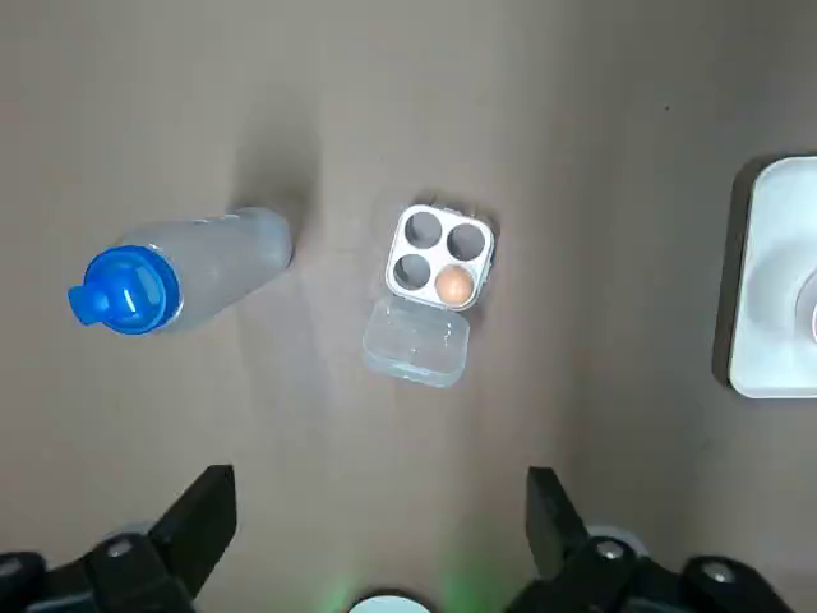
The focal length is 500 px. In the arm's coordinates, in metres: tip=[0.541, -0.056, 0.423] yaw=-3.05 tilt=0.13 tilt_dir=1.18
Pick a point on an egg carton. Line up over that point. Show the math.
Egg carton: pixel (435, 239)
Where the gripper would land: (430, 274)
Offset right in the picture ≈ 0.005 m
Offset up in the picture ≈ 0.037 m
Picture right, in the arm's axes = (cos(yaw), sin(yaw)) = (cos(-3.05), sin(-3.05)) = (-0.996, -0.091)
Picture up, in the arm's axes = (-sin(yaw), cos(yaw)) = (0.091, -0.996)
Move = offset right · picture right + offset up · picture up = 0.005 · (-0.996, -0.091) + 0.037 · (0.091, -0.996) = (-0.002, -0.037) m
Goal = tip + move = (0.541, -0.056) + (-0.002, -0.037) = (0.539, -0.093) m
Length of the move = √((-0.002)² + (-0.037)²) = 0.037 m
Lined up before moving (within 0.02 m)? 0.037 ≥ 0.02, so no
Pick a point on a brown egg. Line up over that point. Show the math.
Brown egg: pixel (455, 284)
Where the gripper would land: (430, 274)
Offset right in the picture ≈ 0.027 m
Offset up in the picture ≈ -0.006 m
Picture right, in the arm's axes = (cos(yaw), sin(yaw)) = (cos(-3.05), sin(-3.05)) = (-0.996, -0.091)
Picture up, in the arm's axes = (-sin(yaw), cos(yaw)) = (0.091, -0.996)
Move = offset right · picture right + offset up · picture up = 0.027 · (-0.996, -0.091) + (-0.006) · (0.091, -0.996) = (-0.027, 0.004) m
Goal = tip + move = (0.541, -0.056) + (-0.027, 0.004) = (0.514, -0.052) m
Length of the move = √((-0.027)² + 0.004²) = 0.027 m
Lined up before moving (within 0.02 m)? 0.027 ≥ 0.02, so no
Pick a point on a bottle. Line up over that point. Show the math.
Bottle: pixel (169, 275)
Where the gripper would land: (430, 274)
Offset right in the picture ≈ -0.177 m
Offset up in the picture ≈ 0.030 m
Picture right, in the arm's axes = (cos(yaw), sin(yaw)) = (cos(-3.05), sin(-3.05)) = (-0.996, -0.091)
Picture up, in the arm's axes = (-sin(yaw), cos(yaw)) = (0.091, -0.996)
Move = offset right · picture right + offset up · picture up = -0.177 · (-0.996, -0.091) + 0.030 · (0.091, -0.996) = (0.179, -0.014) m
Goal = tip + move = (0.541, -0.056) + (0.179, -0.014) = (0.720, -0.070) m
Length of the move = √(0.179² + (-0.014)²) = 0.180 m
Lined up before moving (within 0.02 m)? 0.180 ≥ 0.02, so no
